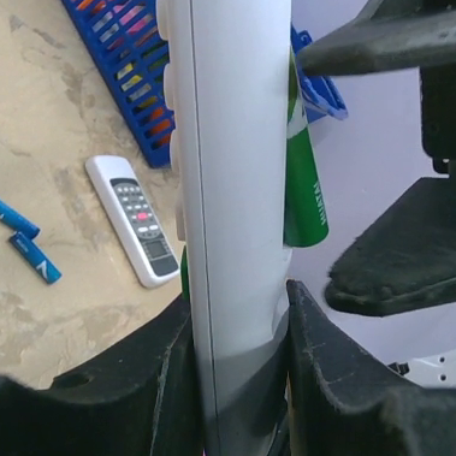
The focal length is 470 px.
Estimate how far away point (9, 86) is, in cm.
39.5
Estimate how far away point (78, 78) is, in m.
0.499
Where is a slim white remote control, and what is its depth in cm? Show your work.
Pixel: (136, 223)
Edges: (101, 155), (165, 282)
Size in the image = √((165 − 101)² + (282 − 155)²) = 142 px
True size ≈ 13.4 cm
Depth = focal length × true size / size in the image = 470 × 13.4 / 142 = 44.4 cm
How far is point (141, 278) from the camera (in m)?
0.423
